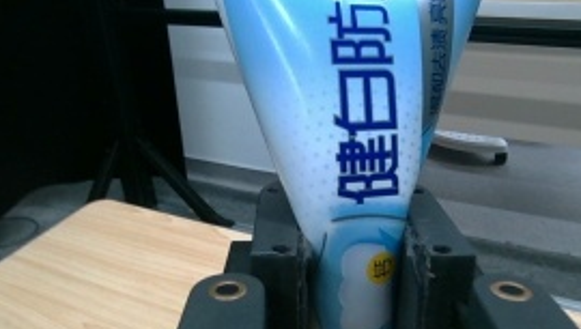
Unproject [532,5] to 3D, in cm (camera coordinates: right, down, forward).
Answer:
(61.8, -40.6, 119.3)

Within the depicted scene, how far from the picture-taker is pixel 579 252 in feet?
4.553

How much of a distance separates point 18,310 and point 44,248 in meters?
0.104

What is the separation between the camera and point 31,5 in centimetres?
138.3

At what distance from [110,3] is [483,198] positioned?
1.411 meters

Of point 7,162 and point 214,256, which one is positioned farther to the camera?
point 7,162

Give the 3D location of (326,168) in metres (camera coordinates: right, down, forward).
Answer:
(0.006, 0.001, 0.080)

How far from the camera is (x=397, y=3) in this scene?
3.05 inches

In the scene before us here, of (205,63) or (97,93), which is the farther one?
(205,63)

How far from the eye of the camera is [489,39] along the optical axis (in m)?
1.012

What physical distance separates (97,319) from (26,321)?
0.218 ft

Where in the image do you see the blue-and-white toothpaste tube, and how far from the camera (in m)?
(351, 91), 0.077 m

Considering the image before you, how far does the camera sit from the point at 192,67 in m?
1.774

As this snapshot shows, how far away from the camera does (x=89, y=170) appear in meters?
1.699

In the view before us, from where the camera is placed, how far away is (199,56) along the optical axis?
5.709 feet

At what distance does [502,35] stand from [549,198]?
0.906 m

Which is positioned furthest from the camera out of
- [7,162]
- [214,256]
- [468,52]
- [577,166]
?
[577,166]

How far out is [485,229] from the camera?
1.525 meters
